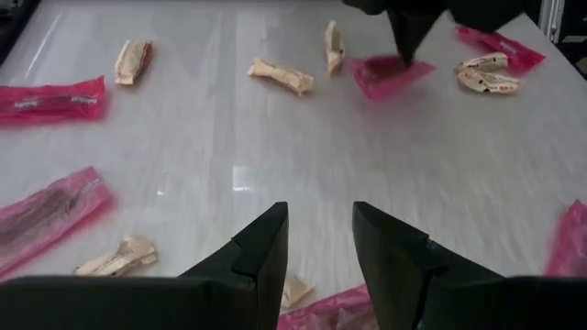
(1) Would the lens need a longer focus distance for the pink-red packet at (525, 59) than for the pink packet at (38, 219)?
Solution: yes
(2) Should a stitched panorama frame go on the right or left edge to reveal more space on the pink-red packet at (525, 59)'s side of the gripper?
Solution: right
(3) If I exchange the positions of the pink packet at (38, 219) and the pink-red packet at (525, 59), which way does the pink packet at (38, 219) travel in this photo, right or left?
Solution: right
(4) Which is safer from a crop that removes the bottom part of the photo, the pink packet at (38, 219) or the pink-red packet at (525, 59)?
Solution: the pink-red packet
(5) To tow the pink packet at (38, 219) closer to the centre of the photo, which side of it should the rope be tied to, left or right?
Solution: right
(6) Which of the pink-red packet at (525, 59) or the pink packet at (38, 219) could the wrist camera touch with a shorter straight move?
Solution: the pink packet
